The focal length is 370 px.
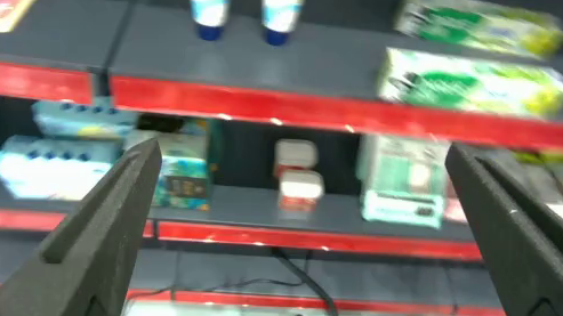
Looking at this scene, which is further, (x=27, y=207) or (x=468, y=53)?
(x=27, y=207)

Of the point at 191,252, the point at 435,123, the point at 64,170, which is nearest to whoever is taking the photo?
the point at 435,123

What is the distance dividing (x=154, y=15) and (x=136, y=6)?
0.03 m

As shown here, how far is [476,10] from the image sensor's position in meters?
0.53

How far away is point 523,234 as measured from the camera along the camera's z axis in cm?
9.1

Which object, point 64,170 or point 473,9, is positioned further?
point 64,170

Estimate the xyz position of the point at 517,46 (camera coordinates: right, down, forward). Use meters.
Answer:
(0.344, -0.163, 0.552)

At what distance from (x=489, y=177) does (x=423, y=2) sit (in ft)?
1.59

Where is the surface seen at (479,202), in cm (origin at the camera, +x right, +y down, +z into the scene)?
(5.9, 1.3, 11.2)

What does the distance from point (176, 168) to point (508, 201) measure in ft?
2.22

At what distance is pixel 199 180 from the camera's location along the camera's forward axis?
754 mm

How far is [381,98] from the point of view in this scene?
47.1 centimetres

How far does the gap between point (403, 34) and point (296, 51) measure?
0.17m

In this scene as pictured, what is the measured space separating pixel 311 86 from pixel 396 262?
0.93m

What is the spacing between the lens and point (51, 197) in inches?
35.04

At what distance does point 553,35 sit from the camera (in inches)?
21.07

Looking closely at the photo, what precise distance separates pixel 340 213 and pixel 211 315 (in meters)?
0.58

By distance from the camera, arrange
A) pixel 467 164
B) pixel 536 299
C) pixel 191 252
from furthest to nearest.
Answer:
pixel 191 252
pixel 467 164
pixel 536 299

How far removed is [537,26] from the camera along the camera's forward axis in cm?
52.7

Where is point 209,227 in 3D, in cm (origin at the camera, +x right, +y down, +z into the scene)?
(-15.9, 15.3, 81.7)

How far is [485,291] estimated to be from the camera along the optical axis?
122.0 centimetres

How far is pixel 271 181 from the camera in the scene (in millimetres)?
902

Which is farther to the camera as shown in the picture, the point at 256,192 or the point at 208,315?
the point at 208,315
